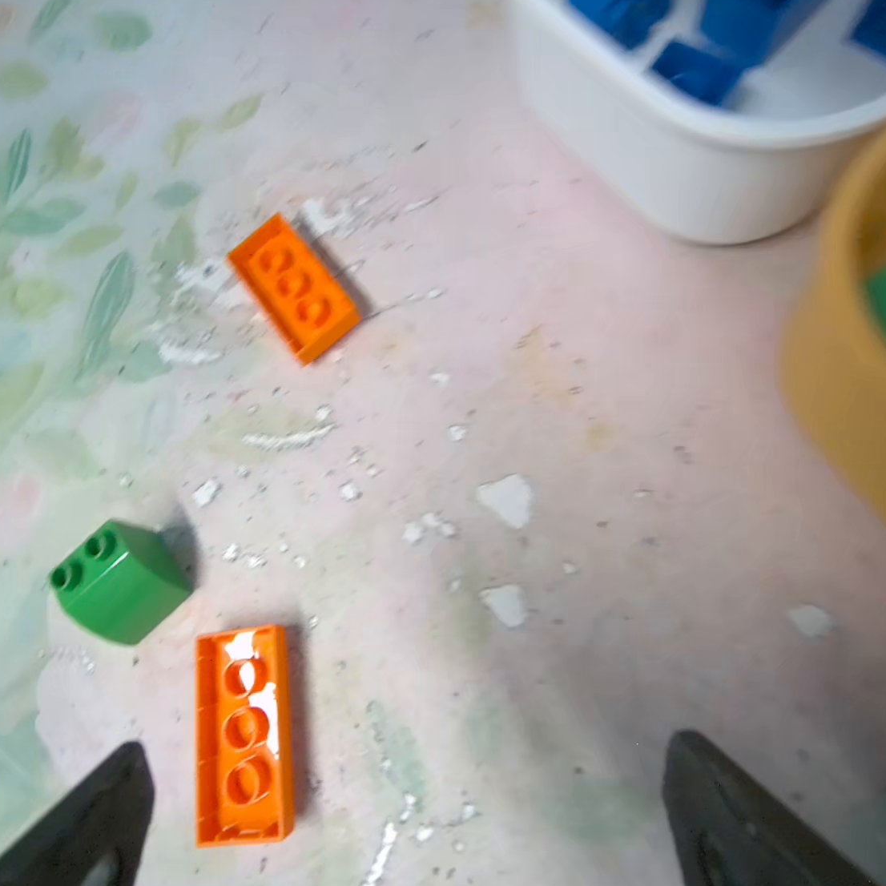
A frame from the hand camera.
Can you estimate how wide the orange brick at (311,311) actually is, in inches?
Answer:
~1.2 inches.
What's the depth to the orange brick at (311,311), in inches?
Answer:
~9.2 inches.
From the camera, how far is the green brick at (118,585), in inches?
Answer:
~7.9 inches.
